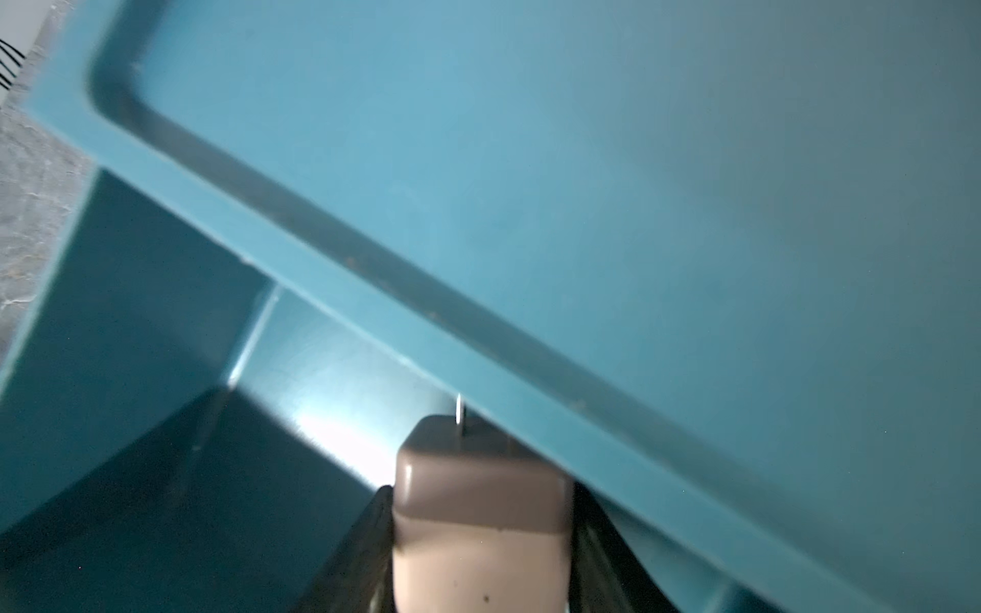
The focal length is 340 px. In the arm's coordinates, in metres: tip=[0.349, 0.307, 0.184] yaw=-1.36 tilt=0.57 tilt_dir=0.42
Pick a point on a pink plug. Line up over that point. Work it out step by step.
Pink plug: pixel (480, 537)
Going straight down, the gripper lands at: (482, 500)
Gap right in the picture ~ 0.002 m
Gap up in the picture ~ 0.004 m
Picture right, in the arm's axes = (cos(yaw), sin(yaw)) = (cos(-1.36), sin(-1.36)) = (0.209, -0.978)
Picture up, in the arm's axes = (-sin(yaw), cos(yaw)) = (0.978, 0.209)
Move = gap right * picture right + gap up * picture up = 0.002 * (0.209, -0.978) + 0.004 * (0.978, 0.209) = (0.004, -0.001) m
Goal = tip + move = (0.349, 0.307) + (0.004, -0.001) = (0.353, 0.306) m
Distance to move = sqrt(0.004**2 + (-0.001)**2) = 0.004 m
Lined up to begin with (within 0.02 m)? 0.004 < 0.02, so yes
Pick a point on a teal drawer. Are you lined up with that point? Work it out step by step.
Teal drawer: pixel (583, 158)
Going straight down, the gripper lands at: (482, 500)
Gap right in the picture ~ 0.019 m
Gap up in the picture ~ 0.065 m
Picture right, in the arm's axes = (cos(yaw), sin(yaw)) = (cos(-1.36), sin(-1.36)) = (0.209, -0.978)
Picture up, in the arm's axes = (-sin(yaw), cos(yaw)) = (0.978, 0.209)
Move = gap right * picture right + gap up * picture up = 0.019 * (0.209, -0.978) + 0.065 * (0.978, 0.209) = (0.068, -0.005) m
Goal = tip + move = (0.349, 0.307) + (0.068, -0.005) = (0.417, 0.302) m
Distance to move = sqrt(0.068**2 + (-0.005)**2) = 0.068 m
Lined up (within 0.02 m)? 0.068 >= 0.02, so no
